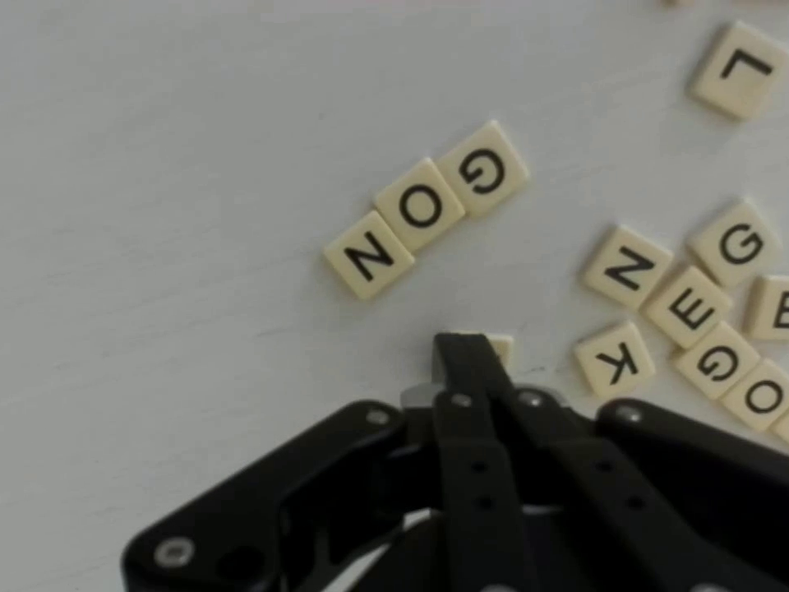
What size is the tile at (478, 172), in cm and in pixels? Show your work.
Physical size: about 1.9 cm
Opposite edges: (454, 190), (514, 148)
Size in the image = sqrt((514 - 454)^2 + (190 - 148)^2) = 73 px
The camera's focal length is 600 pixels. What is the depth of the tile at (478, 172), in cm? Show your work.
Distance from the camera = focal length * physical size / size in the image = 600 * 1.9 / 73 = 15.6 cm
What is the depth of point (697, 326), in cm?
17.4
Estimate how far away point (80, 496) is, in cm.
19.1
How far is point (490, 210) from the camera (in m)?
0.16
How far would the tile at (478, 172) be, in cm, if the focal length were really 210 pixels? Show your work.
Distance from the camera = focal length * physical size / size in the image = 210 * 1.9 / 73 = 5.5 cm
